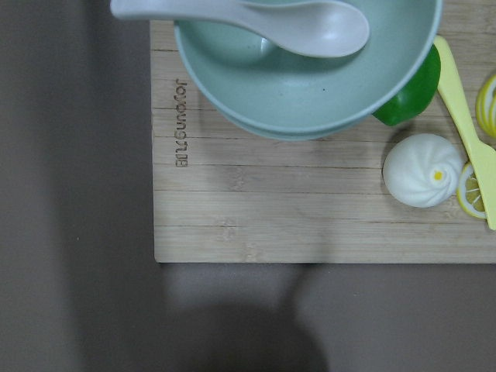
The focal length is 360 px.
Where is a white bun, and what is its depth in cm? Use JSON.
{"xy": [422, 175], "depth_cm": 27.2}
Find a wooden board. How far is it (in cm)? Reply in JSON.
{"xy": [310, 218], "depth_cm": 30.9}
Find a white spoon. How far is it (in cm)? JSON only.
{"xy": [256, 15], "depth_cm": 20.6}
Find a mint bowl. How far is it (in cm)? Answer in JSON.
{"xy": [310, 86], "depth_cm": 23.4}
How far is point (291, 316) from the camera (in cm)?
33.6
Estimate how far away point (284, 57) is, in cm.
23.6
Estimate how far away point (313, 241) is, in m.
0.313
